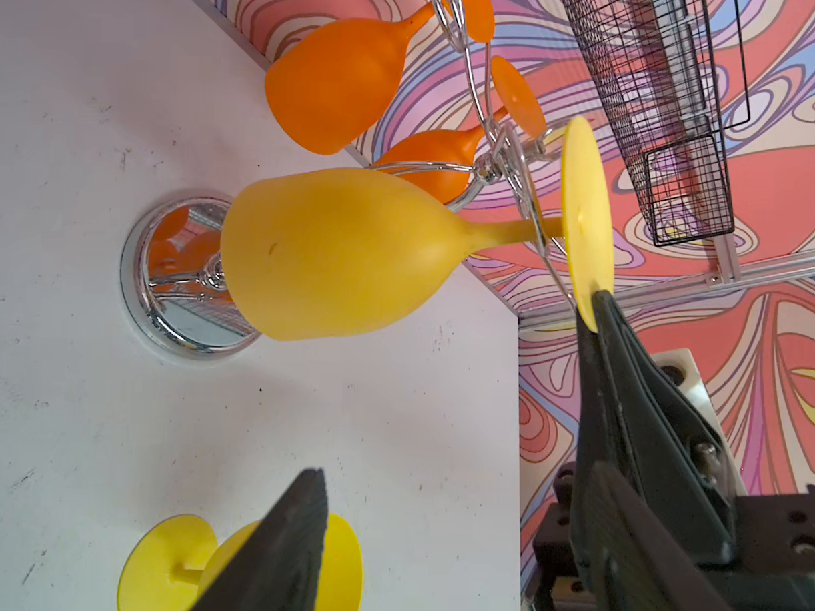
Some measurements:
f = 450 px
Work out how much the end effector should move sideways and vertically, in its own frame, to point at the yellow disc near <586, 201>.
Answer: The gripper should go 5.3 centimeters right and 2.5 centimeters up.
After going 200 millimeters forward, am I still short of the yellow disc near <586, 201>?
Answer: nope
